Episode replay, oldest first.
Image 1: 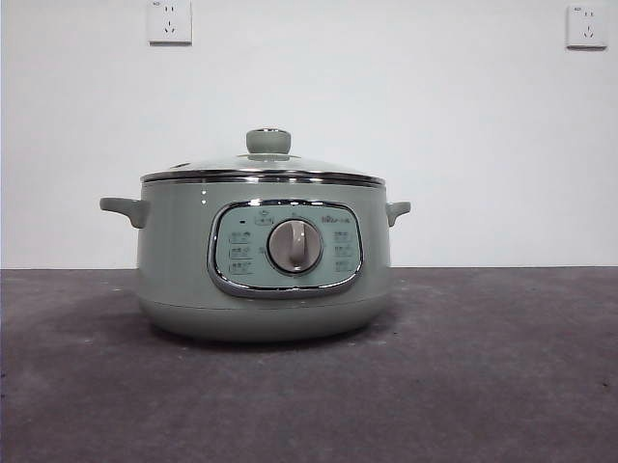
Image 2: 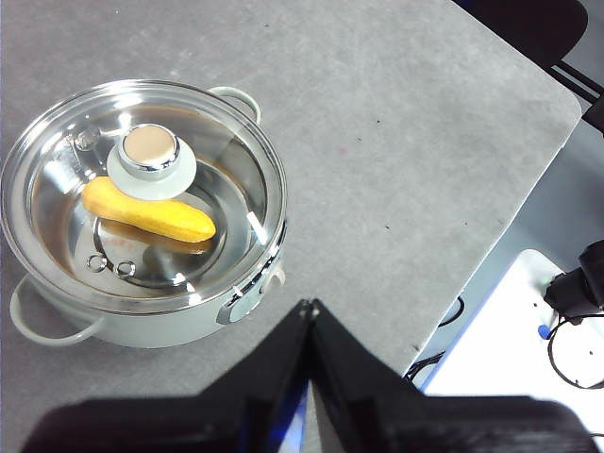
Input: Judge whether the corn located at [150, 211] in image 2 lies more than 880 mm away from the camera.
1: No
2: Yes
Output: 1
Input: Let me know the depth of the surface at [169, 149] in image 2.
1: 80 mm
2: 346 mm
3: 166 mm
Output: 2
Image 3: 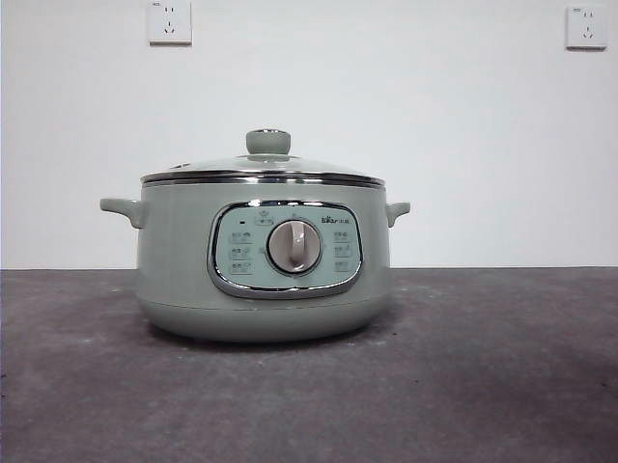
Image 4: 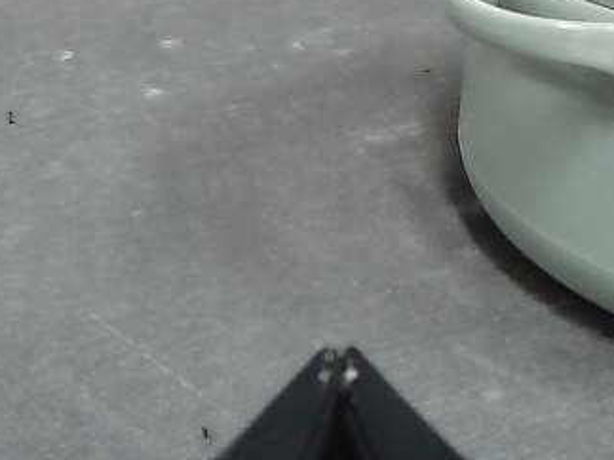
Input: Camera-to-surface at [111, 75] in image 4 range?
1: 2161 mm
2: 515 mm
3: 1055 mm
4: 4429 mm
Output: 2
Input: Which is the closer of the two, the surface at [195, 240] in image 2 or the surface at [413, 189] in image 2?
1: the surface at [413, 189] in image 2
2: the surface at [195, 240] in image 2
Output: 2
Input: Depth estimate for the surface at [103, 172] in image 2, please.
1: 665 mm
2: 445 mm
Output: 2
